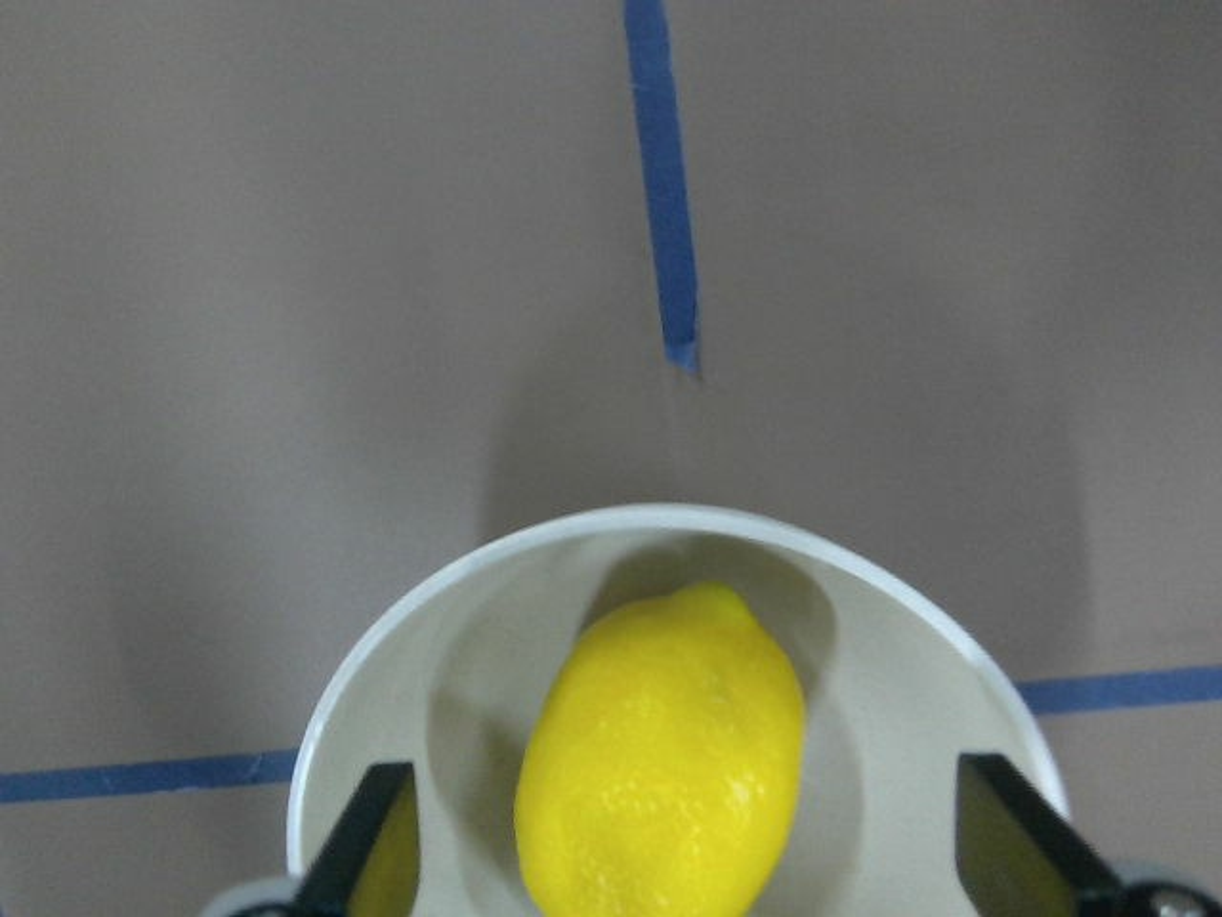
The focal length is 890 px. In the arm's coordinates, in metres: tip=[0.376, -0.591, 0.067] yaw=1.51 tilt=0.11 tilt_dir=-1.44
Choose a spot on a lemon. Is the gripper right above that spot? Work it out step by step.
Lemon: pixel (655, 803)
Going straight down, the gripper lands at: (684, 728)
Offset right in the picture: about -0.006 m
Offset up in the picture: about -0.015 m
Picture right, in the arm's axes = (cos(yaw), sin(yaw)) = (cos(1.51), sin(1.51)) = (0.061, 0.998)
Picture up, in the arm's axes = (-sin(yaw), cos(yaw)) = (-0.998, 0.061)
Move = offset right * picture right + offset up * picture up = -0.006 * (0.061, 0.998) + (-0.015) * (-0.998, 0.061) = (0.015, -0.007) m
New position = tip + move = (0.376, -0.591) + (0.015, -0.007) = (0.391, -0.598) m
Length of the move = sqrt(0.015^2 + (-0.007)^2) = 0.017 m
Lined up (within 0.02 m)? 0.017 < 0.02, so yes
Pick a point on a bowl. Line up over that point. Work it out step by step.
Bowl: pixel (443, 682)
Going straight down, the gripper lands at: (684, 728)
Offset right in the picture: about -0.062 m
Offset up in the picture: about -0.005 m, ignoring height (the point only appears above the landing spot because of the viewpoint)
Picture right, in the arm's axes = (cos(yaw), sin(yaw)) = (cos(1.51), sin(1.51)) = (0.061, 0.998)
Picture up, in the arm's axes = (-sin(yaw), cos(yaw)) = (-0.998, 0.061)
Move = offset right * picture right + offset up * picture up = -0.062 * (0.061, 0.998) + (-0.005) * (-0.998, 0.061) = (0.001, -0.062) m
New position = tip + move = (0.376, -0.591) + (0.001, -0.062) = (0.377, -0.653) m
Length of the move = sqrt(0.001^2 + (-0.062)^2) = 0.062 m
Lined up already (within 0.02 m)? 0.062 >= 0.02, so no
